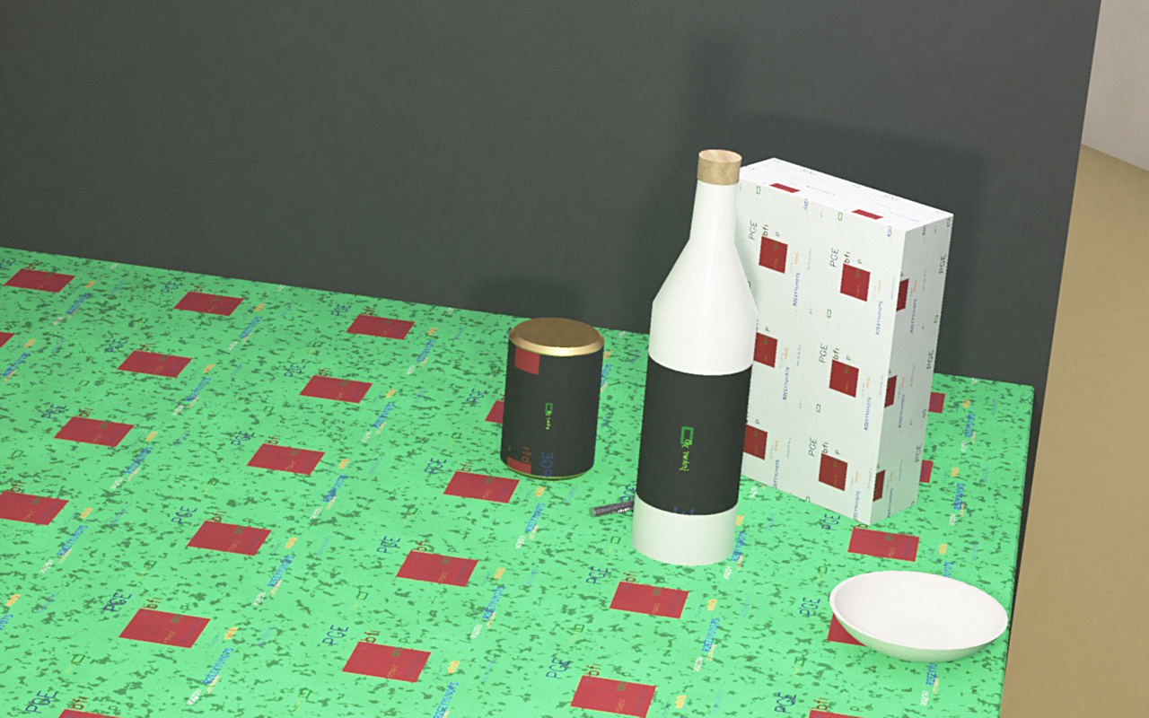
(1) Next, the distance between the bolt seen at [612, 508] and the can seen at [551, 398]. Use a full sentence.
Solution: The bolt seen at [612, 508] and the can seen at [551, 398] are 10 centimeters apart.
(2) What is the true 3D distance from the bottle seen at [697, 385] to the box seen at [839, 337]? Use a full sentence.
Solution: The actual distance between the bottle seen at [697, 385] and the box seen at [839, 337] is close to 17 centimeters.
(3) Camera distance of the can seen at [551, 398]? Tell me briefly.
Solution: The can seen at [551, 398] sits 229 centimeters from the camera.
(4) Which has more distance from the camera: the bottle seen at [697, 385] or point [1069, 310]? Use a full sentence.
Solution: Between the bottle seen at [697, 385] and point [1069, 310], the one that lies farther from the camera is point [1069, 310].
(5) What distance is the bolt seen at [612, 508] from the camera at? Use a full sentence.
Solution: The scene depth at the bolt seen at [612, 508] is 226 centimeters.
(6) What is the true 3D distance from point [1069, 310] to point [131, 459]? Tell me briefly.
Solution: The straight-line distance between point [1069, 310] and point [131, 459] is 264 centimeters.
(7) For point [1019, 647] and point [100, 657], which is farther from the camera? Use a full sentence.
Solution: Comparing point [100, 657] and point [1019, 647], the more distant object is point [1019, 647].
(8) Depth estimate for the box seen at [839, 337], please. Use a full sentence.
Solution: The photo places the box seen at [839, 337] at a depth of 227 centimeters.
